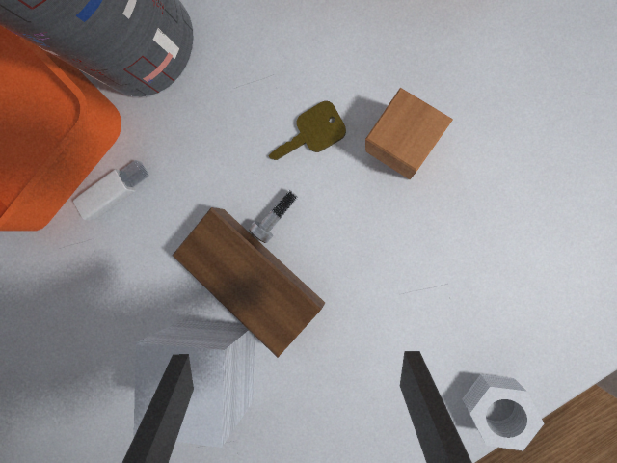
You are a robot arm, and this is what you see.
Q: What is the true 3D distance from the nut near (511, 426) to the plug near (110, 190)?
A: About 0.284 meters
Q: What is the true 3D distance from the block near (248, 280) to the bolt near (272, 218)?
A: About 0.040 meters
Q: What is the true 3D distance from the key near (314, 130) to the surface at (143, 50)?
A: About 0.107 meters
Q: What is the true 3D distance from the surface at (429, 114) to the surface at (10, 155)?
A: About 0.292 meters
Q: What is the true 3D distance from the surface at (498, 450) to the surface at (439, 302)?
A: About 0.975 meters
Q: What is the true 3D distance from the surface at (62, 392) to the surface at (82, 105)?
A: About 0.201 meters
